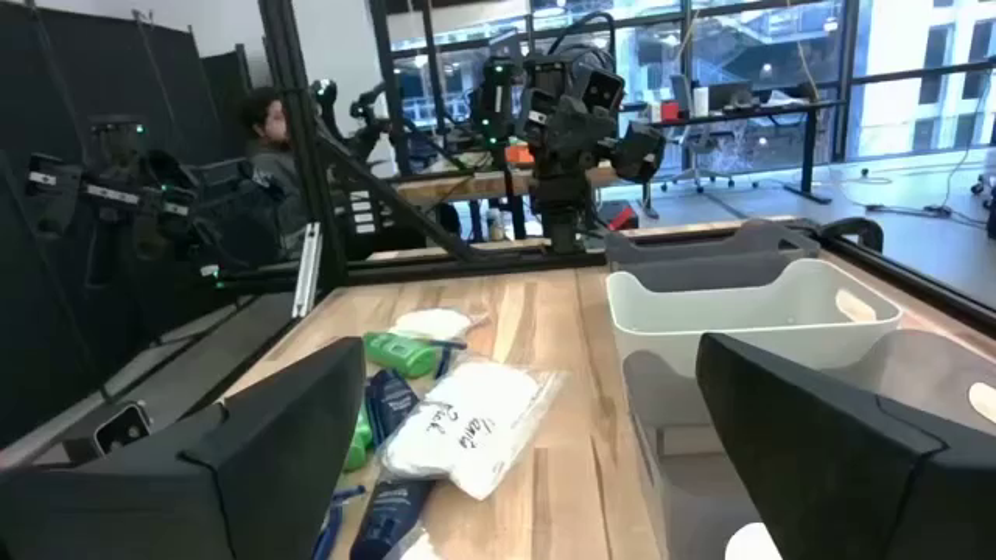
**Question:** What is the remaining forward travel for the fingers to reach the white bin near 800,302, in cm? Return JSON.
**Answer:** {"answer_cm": 32.9}

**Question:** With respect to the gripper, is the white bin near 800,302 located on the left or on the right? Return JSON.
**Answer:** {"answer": "right"}

